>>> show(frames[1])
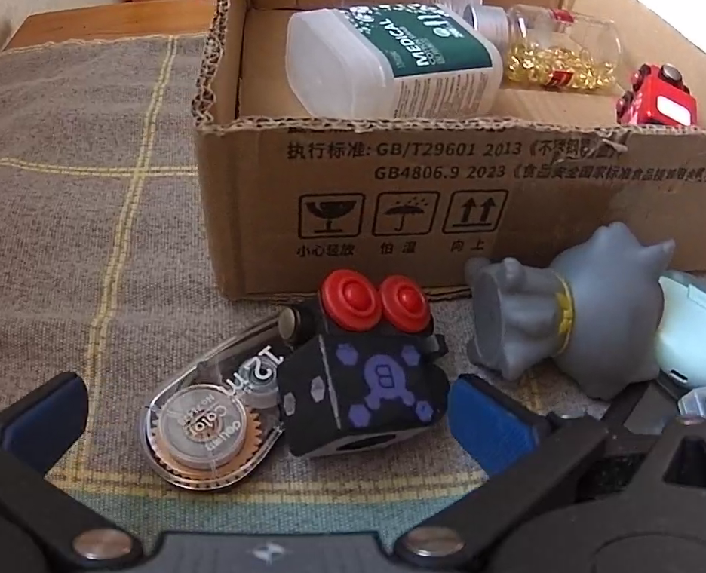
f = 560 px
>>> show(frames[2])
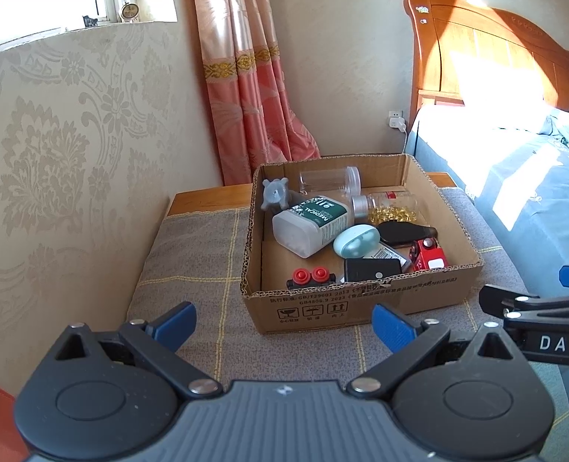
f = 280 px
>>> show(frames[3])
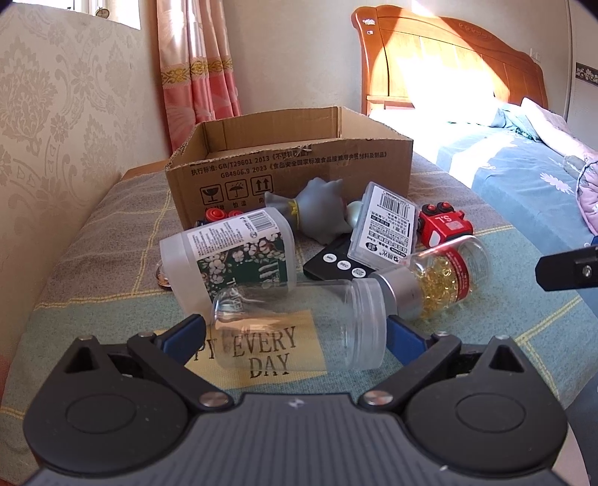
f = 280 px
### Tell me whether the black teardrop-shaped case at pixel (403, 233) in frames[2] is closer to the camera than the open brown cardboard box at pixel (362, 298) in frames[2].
no

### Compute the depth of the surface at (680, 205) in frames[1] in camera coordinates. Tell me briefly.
Depth: 0.192 m.

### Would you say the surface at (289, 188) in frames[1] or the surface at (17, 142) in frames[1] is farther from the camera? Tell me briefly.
The surface at (17, 142) in frames[1] is the farther one.

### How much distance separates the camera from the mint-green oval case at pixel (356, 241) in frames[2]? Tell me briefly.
Roughly 0.315 m from the viewpoint.

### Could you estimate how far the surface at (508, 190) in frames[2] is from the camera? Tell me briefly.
Depth: 0.625 m.

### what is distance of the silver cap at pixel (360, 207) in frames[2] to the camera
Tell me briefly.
About 0.356 m from the camera.

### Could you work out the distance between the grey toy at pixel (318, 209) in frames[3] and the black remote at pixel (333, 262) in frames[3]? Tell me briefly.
Roughly 0.047 m.

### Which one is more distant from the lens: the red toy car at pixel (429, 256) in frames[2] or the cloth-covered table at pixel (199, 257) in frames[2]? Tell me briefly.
That would be the cloth-covered table.

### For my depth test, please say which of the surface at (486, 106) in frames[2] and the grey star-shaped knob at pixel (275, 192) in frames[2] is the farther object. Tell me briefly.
The surface at (486, 106) in frames[2].

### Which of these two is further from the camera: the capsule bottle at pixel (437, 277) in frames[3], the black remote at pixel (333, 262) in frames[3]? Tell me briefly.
The black remote is the farther one.

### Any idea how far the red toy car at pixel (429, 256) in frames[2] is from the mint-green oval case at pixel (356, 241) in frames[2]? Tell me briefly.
Straight line: 0.087 m.

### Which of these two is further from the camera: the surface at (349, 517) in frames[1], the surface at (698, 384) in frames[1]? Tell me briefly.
The more distant is the surface at (698, 384) in frames[1].

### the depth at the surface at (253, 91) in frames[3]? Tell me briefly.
Maybe 1.255 m.

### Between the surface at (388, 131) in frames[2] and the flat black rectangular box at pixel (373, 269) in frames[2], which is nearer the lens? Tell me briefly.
The closer one is the flat black rectangular box at pixel (373, 269) in frames[2].

